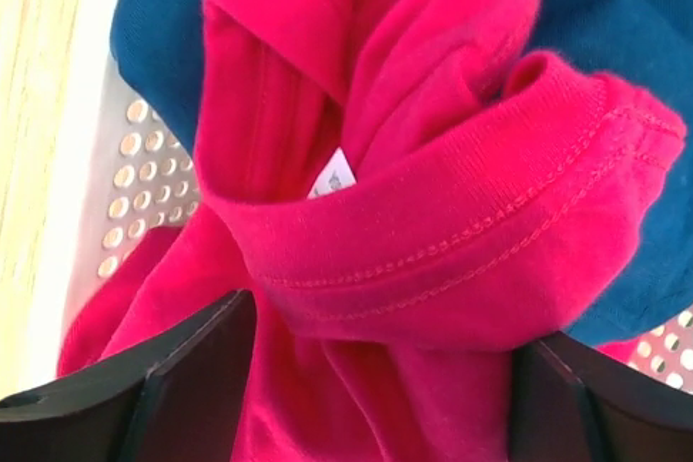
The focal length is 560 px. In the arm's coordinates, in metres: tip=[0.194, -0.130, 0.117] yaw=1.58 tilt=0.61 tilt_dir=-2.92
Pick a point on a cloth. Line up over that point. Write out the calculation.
Cloth: at (354, 361)
Spot straight below the gripper: (366, 306)
Offset right in the image ≈ 0.002 m
Offset up in the image ≈ -0.001 m
Image right, in the arm's axes = (cos(yaw), sin(yaw)) = (cos(1.58), sin(1.58)) = (-0.009, 1.000)
Image up, in the arm's axes = (-sin(yaw), cos(yaw)) = (-1.000, -0.009)
Move = offset right × image right + offset up × image up = 0.002 × (-0.009, 1.000) + (-0.001) × (-1.000, -0.009) = (0.001, 0.002) m
New position = tip + move = (0.194, -0.130) + (0.001, 0.002) = (0.195, -0.128) m
Length of the move = √(0.001² + 0.002²) = 0.002 m
Already lined up (within 0.02 m)? 0.002 < 0.02, so yes
